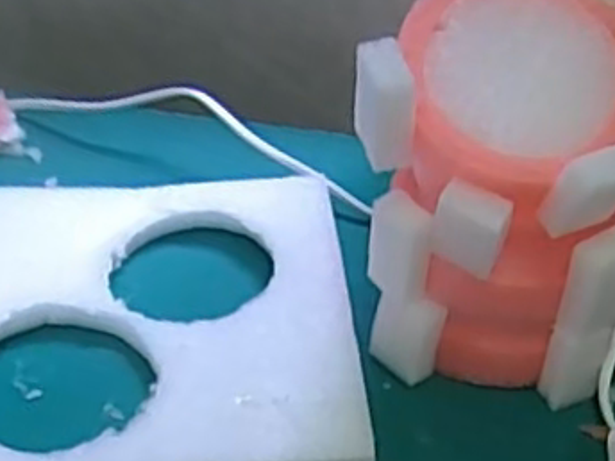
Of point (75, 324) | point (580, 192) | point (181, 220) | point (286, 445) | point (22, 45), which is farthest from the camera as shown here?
point (22, 45)

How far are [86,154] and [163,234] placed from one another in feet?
0.313

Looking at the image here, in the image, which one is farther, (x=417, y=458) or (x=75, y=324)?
(x=75, y=324)

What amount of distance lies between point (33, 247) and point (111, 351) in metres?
0.071

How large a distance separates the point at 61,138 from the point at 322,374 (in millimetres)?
233

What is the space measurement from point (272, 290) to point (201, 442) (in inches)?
3.51

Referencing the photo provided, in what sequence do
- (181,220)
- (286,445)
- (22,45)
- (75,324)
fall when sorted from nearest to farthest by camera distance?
(286,445) → (75,324) → (181,220) → (22,45)

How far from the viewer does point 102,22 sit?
0.752 metres

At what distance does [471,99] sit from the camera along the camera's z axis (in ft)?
1.347

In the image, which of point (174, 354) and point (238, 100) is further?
point (238, 100)

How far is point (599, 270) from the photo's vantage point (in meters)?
0.418

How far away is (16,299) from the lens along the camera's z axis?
1.600ft

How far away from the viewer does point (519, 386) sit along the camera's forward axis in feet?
1.561

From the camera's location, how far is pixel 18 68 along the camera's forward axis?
2.534 ft

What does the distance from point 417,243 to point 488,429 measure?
93 millimetres

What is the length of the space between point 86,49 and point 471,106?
0.421 m

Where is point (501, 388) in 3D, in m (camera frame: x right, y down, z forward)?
(0.088, 0.072, 0.477)

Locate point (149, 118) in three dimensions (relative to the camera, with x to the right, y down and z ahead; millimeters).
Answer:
(-88, -62, 611)

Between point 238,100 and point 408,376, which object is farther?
point 238,100

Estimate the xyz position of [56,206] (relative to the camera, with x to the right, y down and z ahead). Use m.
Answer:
(-0.124, -0.012, 0.540)

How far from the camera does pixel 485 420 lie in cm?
46.1

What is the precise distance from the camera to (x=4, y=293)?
48.9 cm

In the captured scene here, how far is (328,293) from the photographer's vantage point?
48.9 centimetres
